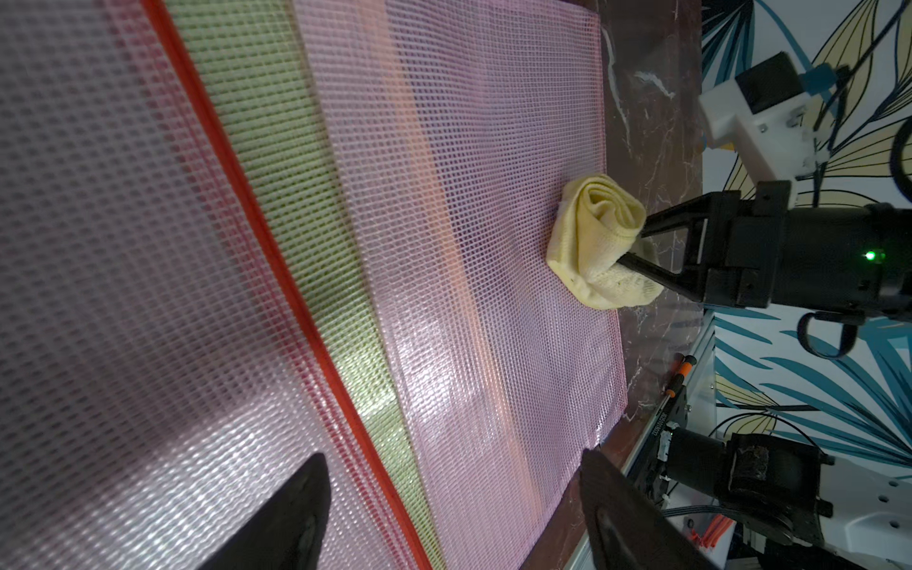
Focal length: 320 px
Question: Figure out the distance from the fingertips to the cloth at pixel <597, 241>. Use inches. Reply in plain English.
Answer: roughly 6.8 in

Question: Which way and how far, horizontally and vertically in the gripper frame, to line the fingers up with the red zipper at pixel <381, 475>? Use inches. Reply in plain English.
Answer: The sideways and vertical offset from the gripper's axis to the red zipper at pixel <381, 475> is 1.4 in left and 2.4 in down.

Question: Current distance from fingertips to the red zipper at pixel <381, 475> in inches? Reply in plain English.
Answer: The red zipper at pixel <381, 475> is 3.1 in away.

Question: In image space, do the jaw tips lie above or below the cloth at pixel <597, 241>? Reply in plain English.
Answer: The jaw tips appear below the cloth at pixel <597, 241> in the picture.

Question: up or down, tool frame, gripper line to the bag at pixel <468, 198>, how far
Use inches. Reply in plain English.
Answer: Move 1.9 in up.

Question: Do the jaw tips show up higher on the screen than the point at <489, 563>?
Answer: Yes.

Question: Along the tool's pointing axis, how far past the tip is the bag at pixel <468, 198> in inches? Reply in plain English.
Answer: Around 4.6 in to go.

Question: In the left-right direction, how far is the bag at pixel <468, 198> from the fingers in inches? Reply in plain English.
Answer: Close to 0.3 in right.

